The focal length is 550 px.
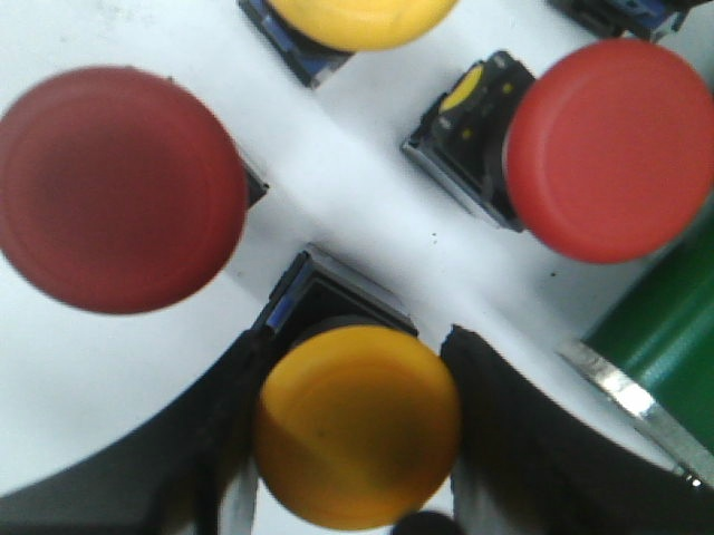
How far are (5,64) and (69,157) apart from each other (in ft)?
0.288

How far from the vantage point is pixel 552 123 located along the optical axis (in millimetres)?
91

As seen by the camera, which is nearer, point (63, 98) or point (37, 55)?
point (63, 98)

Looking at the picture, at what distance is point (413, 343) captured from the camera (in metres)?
0.100

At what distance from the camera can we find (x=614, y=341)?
0.114m

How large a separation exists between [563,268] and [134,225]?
14.0cm

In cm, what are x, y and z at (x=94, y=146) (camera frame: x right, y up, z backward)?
(-3.9, 1.4, -8.1)

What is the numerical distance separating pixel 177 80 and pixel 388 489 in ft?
0.385

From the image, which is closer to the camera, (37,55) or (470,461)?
(470,461)

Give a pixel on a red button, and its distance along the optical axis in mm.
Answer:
(118,188), 83 mm

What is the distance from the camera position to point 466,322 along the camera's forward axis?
0.584ft

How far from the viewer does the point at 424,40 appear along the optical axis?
0.159m

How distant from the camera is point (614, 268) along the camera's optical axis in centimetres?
18.2

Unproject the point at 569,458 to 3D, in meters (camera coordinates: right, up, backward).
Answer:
(0.028, -0.028, -0.072)

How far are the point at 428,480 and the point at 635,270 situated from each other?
121mm

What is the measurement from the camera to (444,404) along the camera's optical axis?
9.9 centimetres

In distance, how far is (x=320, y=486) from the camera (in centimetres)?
9.5

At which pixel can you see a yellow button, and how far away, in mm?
(358, 424), 96 mm

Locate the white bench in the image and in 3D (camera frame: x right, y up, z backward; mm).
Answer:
(335, 180), at (-7, 19, -163)

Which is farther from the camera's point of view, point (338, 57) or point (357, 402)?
point (338, 57)
